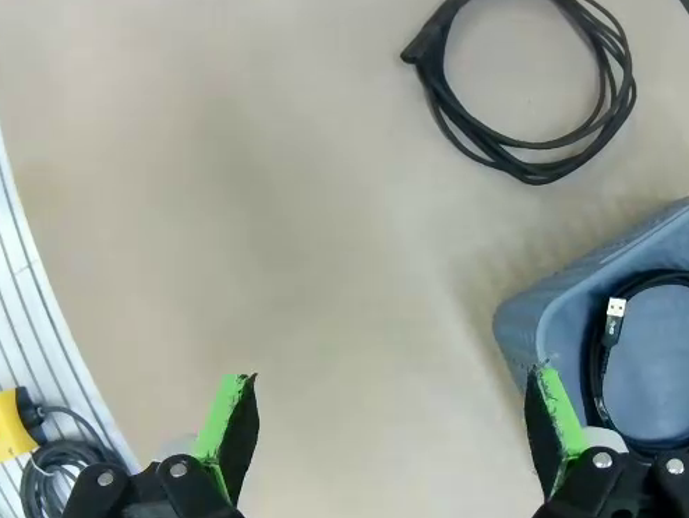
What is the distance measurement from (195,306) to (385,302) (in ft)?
0.443

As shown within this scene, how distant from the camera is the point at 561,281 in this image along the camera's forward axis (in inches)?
10.98

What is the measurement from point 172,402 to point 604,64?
422 mm

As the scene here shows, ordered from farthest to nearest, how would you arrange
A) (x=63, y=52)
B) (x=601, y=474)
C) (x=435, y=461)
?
1. (x=63, y=52)
2. (x=435, y=461)
3. (x=601, y=474)

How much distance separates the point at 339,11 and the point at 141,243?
0.230 metres

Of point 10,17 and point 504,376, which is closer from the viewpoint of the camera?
point 504,376

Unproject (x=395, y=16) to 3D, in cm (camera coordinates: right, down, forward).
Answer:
(3.7, -18.5, 35.5)

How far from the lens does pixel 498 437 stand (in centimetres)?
34.1

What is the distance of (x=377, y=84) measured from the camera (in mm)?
353

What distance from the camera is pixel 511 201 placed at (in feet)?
1.139

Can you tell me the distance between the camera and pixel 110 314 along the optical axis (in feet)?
1.163

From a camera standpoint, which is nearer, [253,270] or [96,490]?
[96,490]

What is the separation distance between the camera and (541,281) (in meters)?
0.336

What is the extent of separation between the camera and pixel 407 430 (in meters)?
0.344

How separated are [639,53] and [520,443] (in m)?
0.330

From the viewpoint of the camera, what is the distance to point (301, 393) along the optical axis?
347mm

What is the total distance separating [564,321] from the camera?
340 mm

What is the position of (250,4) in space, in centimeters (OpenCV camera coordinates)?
(-7.7, -19.8, 35.9)

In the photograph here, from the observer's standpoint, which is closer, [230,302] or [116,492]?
[116,492]

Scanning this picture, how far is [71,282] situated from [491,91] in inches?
13.88

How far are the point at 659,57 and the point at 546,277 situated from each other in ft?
0.721

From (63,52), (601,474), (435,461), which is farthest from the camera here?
(63,52)

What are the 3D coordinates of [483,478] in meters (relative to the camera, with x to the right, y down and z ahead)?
(0.100, 0.163, 0.340)
